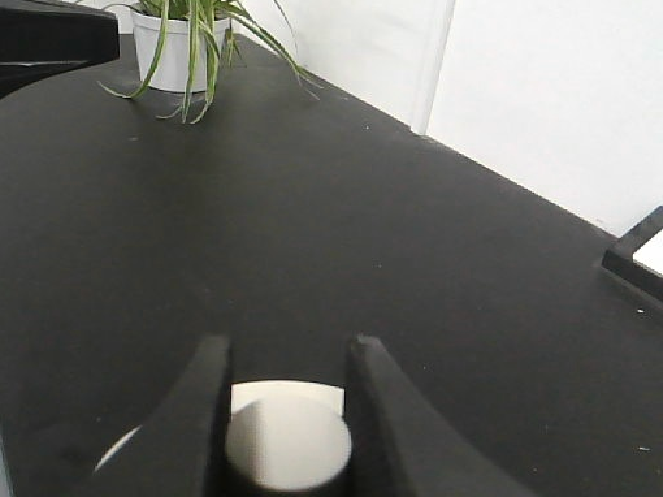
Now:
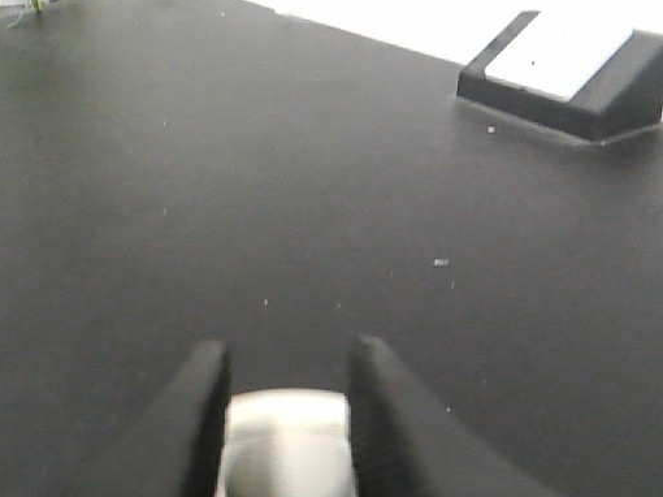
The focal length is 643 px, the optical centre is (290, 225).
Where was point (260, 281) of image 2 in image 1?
[519, 450]
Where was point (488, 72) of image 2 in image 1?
[635, 257]
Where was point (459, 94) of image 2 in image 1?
[604, 265]
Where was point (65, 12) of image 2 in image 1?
[232, 107]
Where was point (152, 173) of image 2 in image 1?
[393, 324]
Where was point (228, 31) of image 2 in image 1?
[382, 153]
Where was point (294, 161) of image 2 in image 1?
[495, 324]
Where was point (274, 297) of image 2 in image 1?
[535, 467]
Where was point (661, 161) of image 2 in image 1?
out of view
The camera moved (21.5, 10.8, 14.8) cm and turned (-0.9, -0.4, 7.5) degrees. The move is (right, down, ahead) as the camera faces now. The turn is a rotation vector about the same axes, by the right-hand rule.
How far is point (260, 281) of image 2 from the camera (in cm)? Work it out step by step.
Match in image 1: (519, 450)
Lens distortion: small
Corrected for the turn = (519, 450) rotated by (0.9, 0.4, -7.5) degrees = (550, 407)
Disparity in x = 550 - 260 = 290 px
Pixels from centre = 550 - 290 = 260 px
Depth = (focal length * move right - pixels from centre * move ahead) / disparity = (643 * 21.5 - 260 * 14.8) / 290 = (13824.5 - 3848) / 290 = 9976.5 / 290 = 34.4 cm
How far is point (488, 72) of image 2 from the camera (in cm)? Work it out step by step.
Match in image 1: (635, 257)
Lens distortion: small
Corrected for the turn = (635, 257) rotated by (0.9, 0.4, -7.5) degrees = (641, 201)
Disparity in x = 641 - 488 = 153 px
Pixels from centre = 641 - 290 = 351 px
Depth = (focal length * move right - pixels from centre * move ahead) / disparity = (643 * 21.5 - 351 * 14.8) / 153 = (13824.5 - 5194.8) / 153 = 8629.7 / 153 = 56.4 cm
